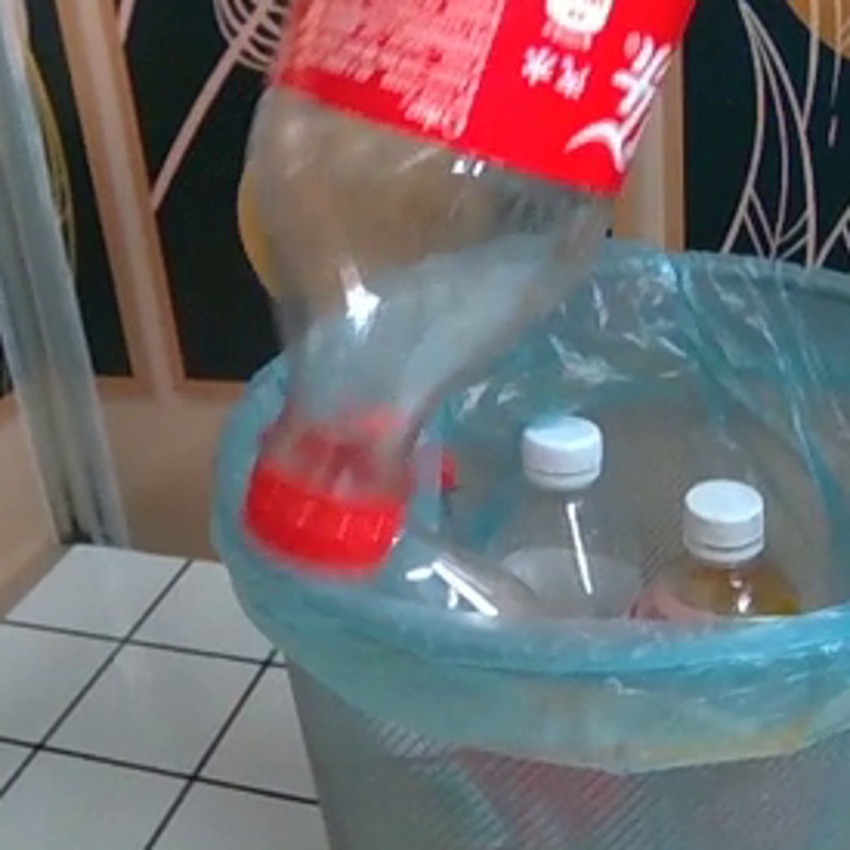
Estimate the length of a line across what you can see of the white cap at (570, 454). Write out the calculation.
Actual size ~ 3.3 cm
Opposite edges: (520, 454), (601, 454)
Size in the image = 601 - 520 = 81 px
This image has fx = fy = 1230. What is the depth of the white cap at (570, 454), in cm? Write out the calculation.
Distance from the camera = focal length * actual size / size in the image = 1230 * 3.3 / 81 = 50.1 cm
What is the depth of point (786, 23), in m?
0.644
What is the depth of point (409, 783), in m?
0.354
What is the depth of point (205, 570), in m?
0.847
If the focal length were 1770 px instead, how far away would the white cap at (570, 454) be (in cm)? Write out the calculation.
Distance from the camera = focal length * actual size / size in the image = 1770 * 3.3 / 81 = 72.1 cm
